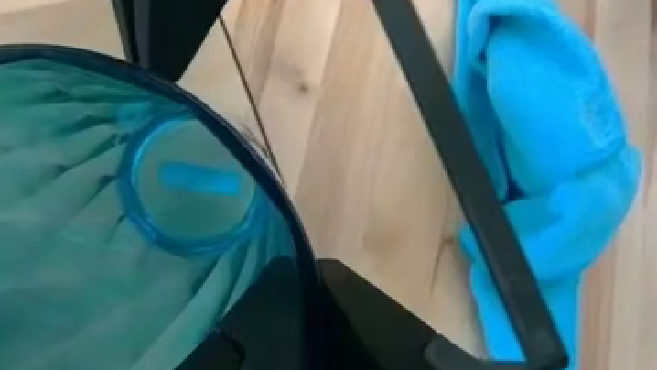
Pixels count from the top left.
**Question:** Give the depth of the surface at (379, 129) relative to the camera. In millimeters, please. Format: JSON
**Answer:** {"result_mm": 359}

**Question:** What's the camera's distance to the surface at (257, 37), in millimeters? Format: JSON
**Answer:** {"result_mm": 348}

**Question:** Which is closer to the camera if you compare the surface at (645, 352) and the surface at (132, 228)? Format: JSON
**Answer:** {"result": "surface at (132, 228)"}

